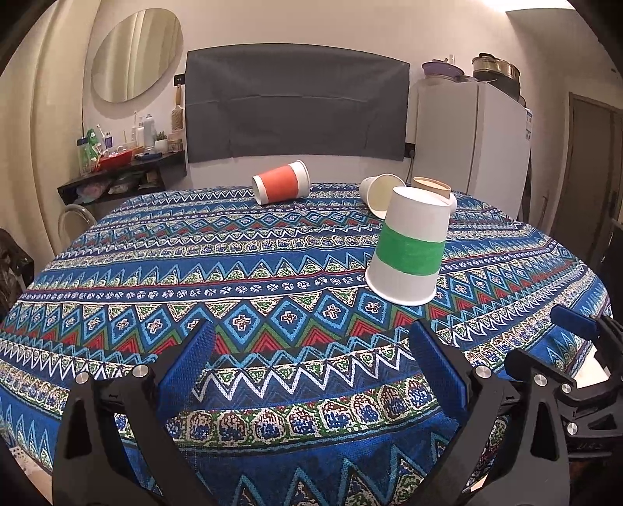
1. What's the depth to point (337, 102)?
Around 102.9 cm.
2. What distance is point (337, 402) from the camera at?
Somewhere near 11.9 cm.
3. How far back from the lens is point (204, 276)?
Its depth is about 22.3 cm.
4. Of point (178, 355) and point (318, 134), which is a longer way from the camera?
Point (318, 134), it's more distant.
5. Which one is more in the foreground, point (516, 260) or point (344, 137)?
Closer: point (516, 260)
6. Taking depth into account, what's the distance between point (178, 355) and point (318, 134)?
They're about 120.5 cm apart.
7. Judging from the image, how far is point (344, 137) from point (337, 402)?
Around 122.7 cm.
